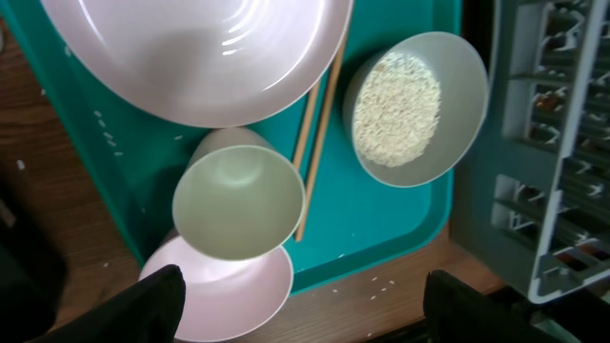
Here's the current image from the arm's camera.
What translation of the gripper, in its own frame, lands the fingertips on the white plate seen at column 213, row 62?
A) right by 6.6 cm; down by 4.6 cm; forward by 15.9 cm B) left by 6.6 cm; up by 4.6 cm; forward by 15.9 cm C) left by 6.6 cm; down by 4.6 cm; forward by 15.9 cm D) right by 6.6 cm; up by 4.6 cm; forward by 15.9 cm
B
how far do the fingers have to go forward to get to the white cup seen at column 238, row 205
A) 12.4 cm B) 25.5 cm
A
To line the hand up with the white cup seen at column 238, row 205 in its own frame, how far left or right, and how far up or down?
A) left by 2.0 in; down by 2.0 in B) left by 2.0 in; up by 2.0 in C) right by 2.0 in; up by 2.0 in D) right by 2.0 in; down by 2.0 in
A
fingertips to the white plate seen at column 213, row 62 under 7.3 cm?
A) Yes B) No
B
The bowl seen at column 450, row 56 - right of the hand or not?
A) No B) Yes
B
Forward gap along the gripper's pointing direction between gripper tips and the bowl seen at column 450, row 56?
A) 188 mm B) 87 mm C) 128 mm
A
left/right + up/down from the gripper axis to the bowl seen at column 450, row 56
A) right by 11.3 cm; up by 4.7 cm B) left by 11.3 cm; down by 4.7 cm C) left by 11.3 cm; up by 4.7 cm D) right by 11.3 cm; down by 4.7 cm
A
